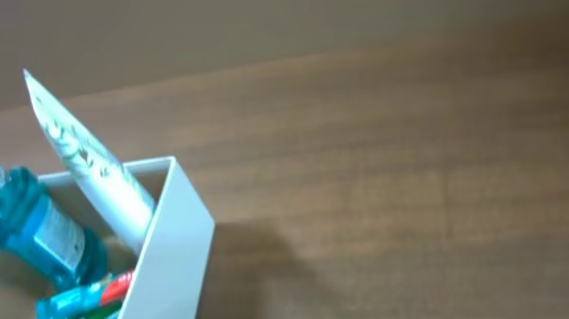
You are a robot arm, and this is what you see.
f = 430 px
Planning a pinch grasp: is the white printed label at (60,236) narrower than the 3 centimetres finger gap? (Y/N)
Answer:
N.
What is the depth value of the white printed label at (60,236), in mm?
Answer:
About 394 millimetres.
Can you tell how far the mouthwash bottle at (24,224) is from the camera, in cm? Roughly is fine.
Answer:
About 36 centimetres.
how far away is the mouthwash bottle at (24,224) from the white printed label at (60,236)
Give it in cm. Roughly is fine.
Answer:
About 4 centimetres.
